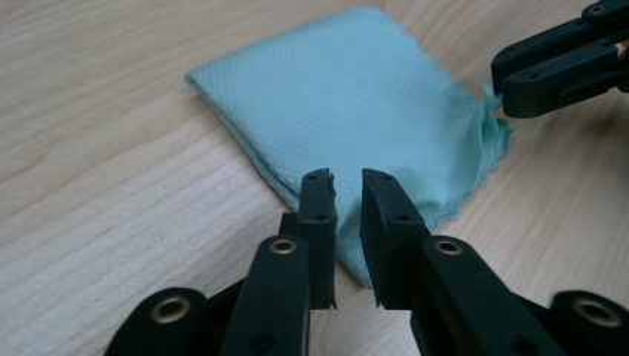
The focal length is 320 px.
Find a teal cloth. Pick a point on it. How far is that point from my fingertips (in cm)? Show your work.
Where the fingertips would meet: pixel (342, 199), depth ~ 11.4 cm
Teal cloth: pixel (333, 97), depth ~ 16.3 cm
Forward = object depth - fingertip depth = 16.3 - 11.4 = 4.9 cm
Right of the fingertips ~ 0.0 cm
Down from the fingertips ~ -4.9 cm
Total distance = sqrt(forward**2 + right**2 + down**2) = sqrt(4.9**2 + 0.0**2 + (-4.9)**2) = 6.9 cm
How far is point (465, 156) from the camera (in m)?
0.16
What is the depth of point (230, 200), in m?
0.13
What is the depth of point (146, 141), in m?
0.14
